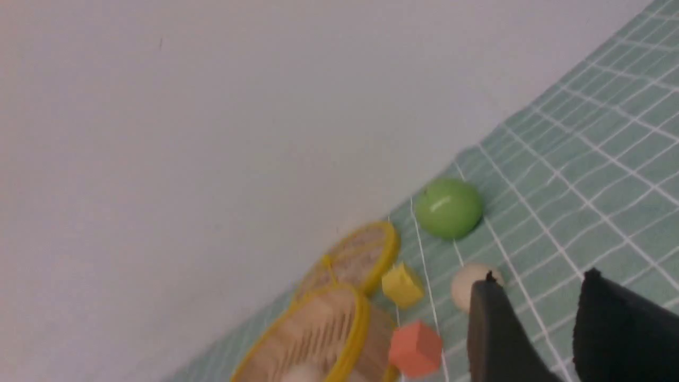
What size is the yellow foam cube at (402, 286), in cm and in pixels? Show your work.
True size ≈ 4.0 cm
Edges: (389, 270), (415, 302)
Size in the image = √((415 - 389)² + (302 - 270)²) = 41 px
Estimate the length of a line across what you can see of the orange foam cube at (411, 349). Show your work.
True size ≈ 4.2 cm
Edges: (390, 349), (441, 349)
Size in the image = 441 - 390 = 51 px
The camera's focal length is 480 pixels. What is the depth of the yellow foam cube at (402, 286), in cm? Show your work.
Distance from the camera = focal length × true size / size in the image = 480 × 4.0 / 41 = 46.8 cm
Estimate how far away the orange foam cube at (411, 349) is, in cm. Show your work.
Distance from the camera = focal length × true size / size in the image = 480 × 4.2 / 51 = 39.5 cm
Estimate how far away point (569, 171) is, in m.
0.464
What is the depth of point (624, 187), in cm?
40.1
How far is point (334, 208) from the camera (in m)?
0.667
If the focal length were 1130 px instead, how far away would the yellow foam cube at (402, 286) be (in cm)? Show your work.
Distance from the camera = focal length × true size / size in the image = 1130 × 4.0 / 41 = 110.2 cm
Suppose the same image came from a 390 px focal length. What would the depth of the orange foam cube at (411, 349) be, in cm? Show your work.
Distance from the camera = focal length × true size / size in the image = 390 × 4.2 / 51 = 32.1 cm
